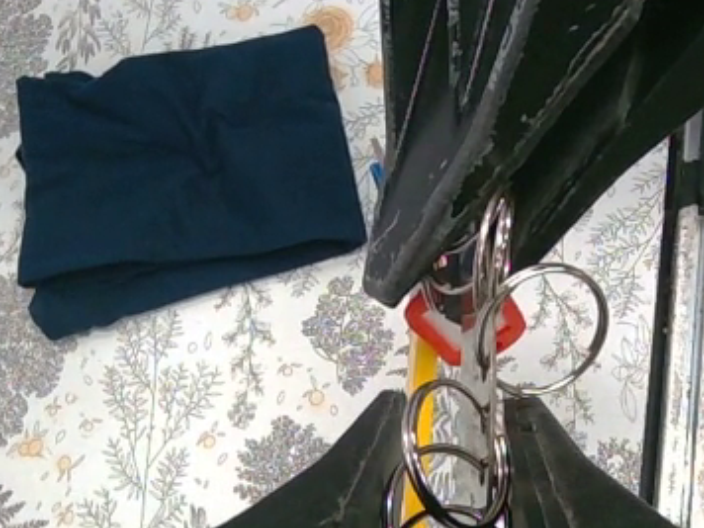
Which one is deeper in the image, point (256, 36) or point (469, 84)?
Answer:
It's point (256, 36).
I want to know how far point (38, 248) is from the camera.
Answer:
Close to 52.1 cm.
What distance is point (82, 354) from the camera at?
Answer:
Its depth is about 52.9 cm.
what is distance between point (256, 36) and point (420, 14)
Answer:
Somewhere around 45.7 cm.
